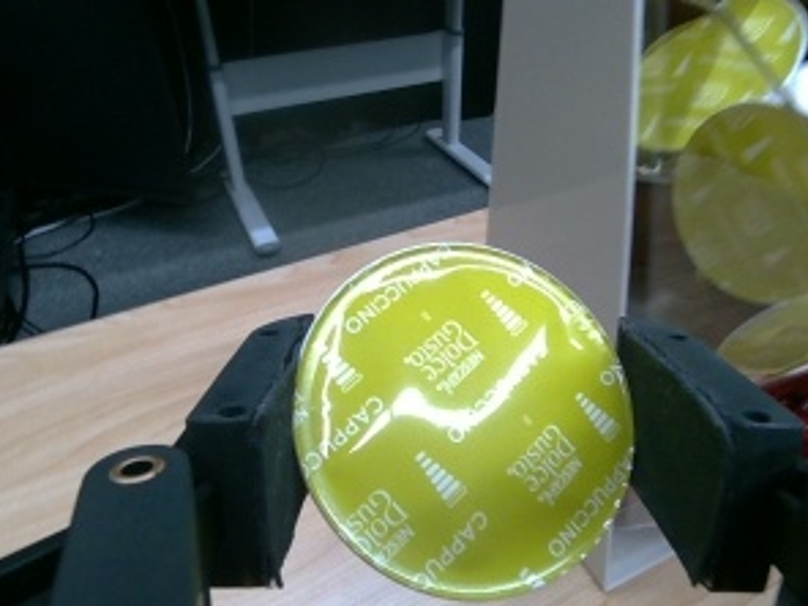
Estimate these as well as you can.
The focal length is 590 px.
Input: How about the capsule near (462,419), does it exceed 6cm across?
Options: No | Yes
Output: No
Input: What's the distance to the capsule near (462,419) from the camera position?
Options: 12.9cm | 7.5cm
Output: 7.5cm
